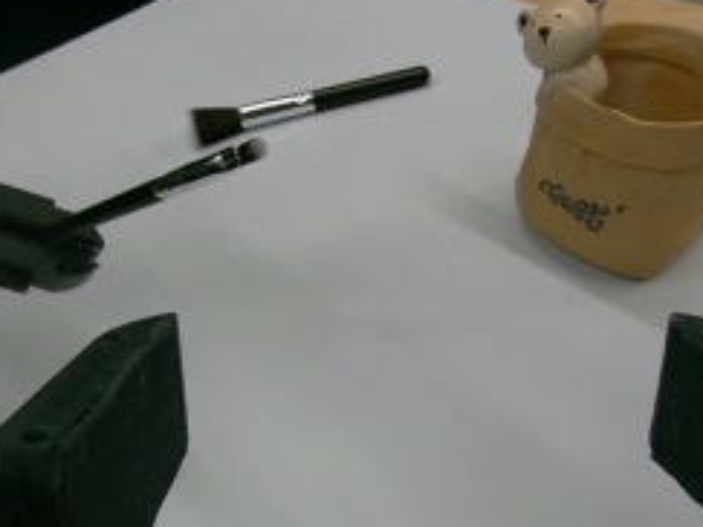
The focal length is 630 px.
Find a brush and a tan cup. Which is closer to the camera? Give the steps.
Brush: at (221, 123), depth ≈ 37.3 cm
Tan cup: at (632, 152), depth ≈ 22.1 cm
Depths: 22.1 < 37.3
Closer to the camera: tan cup
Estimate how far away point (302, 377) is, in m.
0.257
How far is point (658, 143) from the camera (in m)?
0.214
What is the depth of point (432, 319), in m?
0.267
